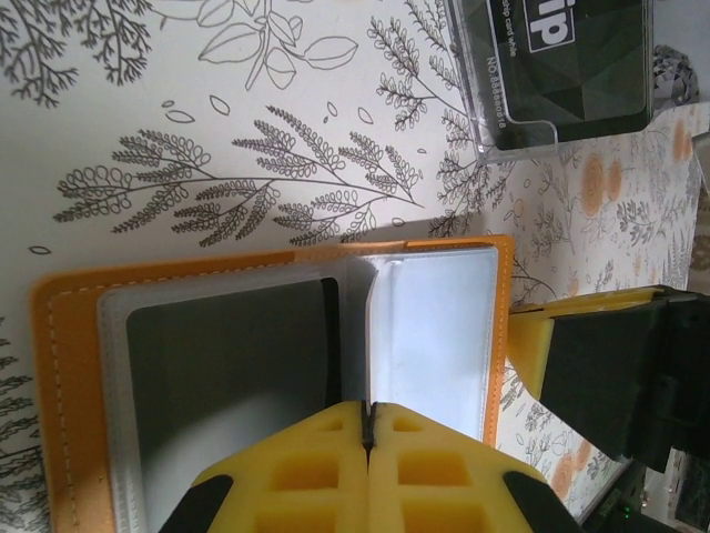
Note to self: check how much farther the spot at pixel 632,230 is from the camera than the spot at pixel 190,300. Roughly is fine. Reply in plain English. 24 cm farther.
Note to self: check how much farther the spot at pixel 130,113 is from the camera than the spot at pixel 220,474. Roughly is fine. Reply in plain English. 3 cm farther.
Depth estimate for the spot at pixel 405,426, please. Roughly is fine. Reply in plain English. I'd say 8 cm.
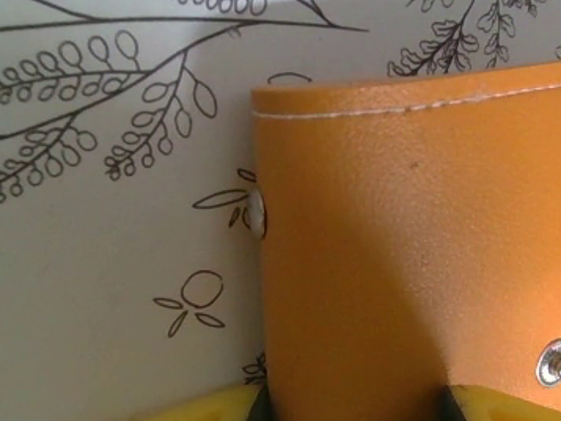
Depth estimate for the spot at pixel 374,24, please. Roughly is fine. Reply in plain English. I'd say 9 cm.
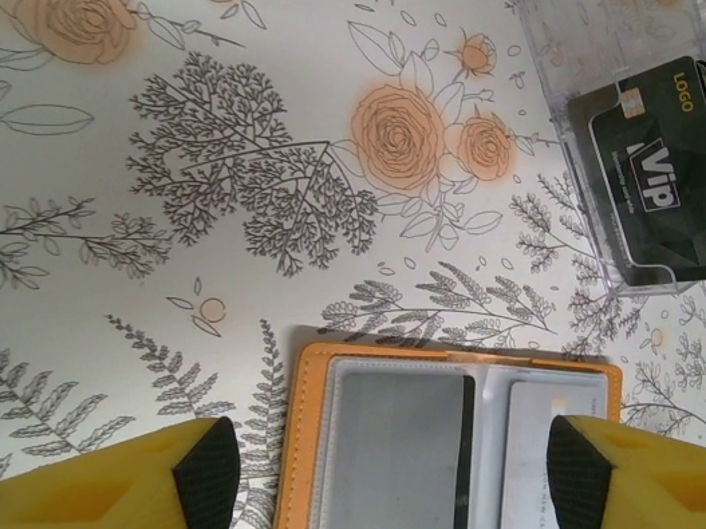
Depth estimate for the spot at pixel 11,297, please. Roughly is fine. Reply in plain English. I'd say 14 cm.
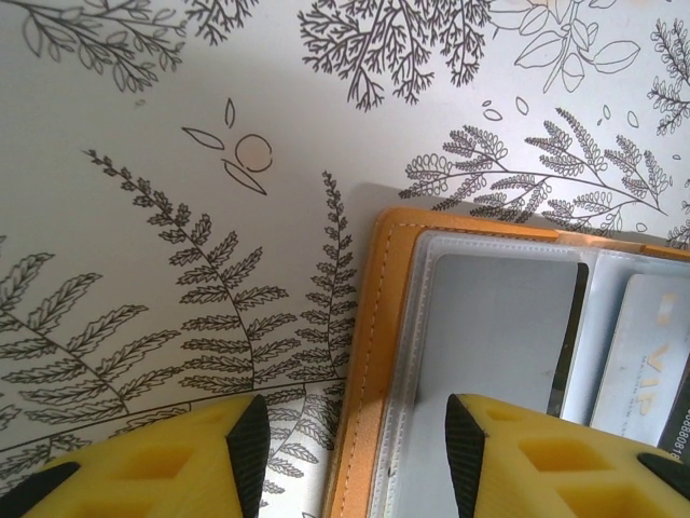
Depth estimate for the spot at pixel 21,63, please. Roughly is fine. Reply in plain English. I'd say 6 cm.
